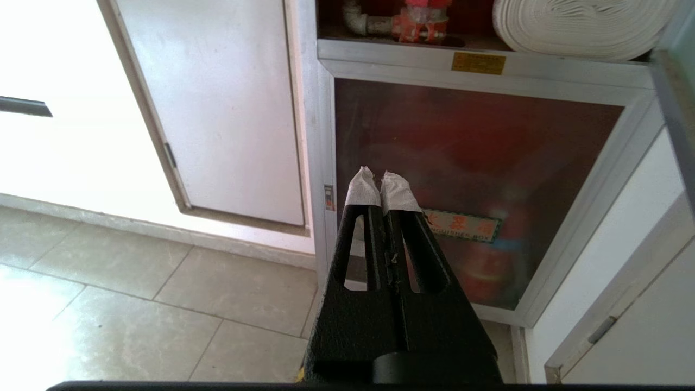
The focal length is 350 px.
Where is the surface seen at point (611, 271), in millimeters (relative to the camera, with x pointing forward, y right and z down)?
(737, 541, 157)

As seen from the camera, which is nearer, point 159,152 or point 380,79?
point 380,79

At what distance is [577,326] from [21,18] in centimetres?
169.6

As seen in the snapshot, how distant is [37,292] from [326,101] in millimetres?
1406

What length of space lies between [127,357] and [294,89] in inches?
40.22

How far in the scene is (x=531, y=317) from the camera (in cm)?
105.2

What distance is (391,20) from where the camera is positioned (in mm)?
694

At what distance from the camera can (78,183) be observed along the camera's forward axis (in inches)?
57.60

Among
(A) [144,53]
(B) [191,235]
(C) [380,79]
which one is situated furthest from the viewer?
(B) [191,235]

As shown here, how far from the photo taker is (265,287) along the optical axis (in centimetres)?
137.2

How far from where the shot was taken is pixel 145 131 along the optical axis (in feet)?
3.897

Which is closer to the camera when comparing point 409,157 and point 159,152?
point 409,157

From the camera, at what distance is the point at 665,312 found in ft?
2.083

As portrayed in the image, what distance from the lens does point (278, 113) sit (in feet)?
3.460

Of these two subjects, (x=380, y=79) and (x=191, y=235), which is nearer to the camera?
(x=380, y=79)

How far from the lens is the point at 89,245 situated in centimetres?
151.5

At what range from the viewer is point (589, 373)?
0.822 m

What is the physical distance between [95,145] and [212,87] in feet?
1.936

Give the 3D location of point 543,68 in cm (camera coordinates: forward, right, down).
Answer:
(61.6, 33.5, -22.4)

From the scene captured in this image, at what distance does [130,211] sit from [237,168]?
634 millimetres

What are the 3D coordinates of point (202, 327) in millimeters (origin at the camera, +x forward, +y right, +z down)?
(1242, -522, 458)

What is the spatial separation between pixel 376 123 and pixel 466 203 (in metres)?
0.293

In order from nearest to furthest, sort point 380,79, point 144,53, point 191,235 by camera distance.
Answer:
1. point 380,79
2. point 144,53
3. point 191,235
